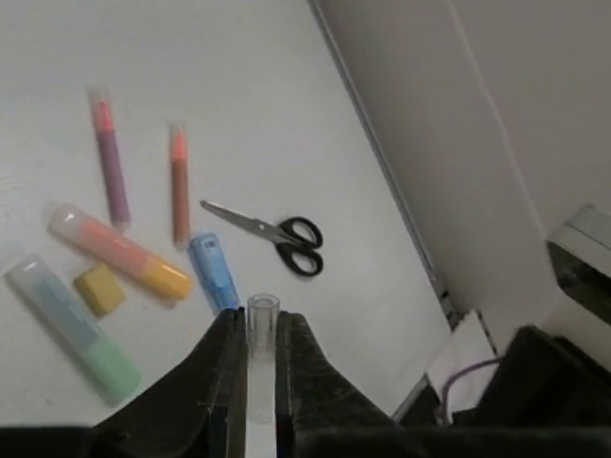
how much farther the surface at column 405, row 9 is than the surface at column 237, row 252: 25.1 cm
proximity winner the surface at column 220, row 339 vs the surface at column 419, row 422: the surface at column 220, row 339
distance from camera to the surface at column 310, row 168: 68.2 cm
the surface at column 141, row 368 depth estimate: 43.7 cm
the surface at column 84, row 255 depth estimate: 43.0 cm
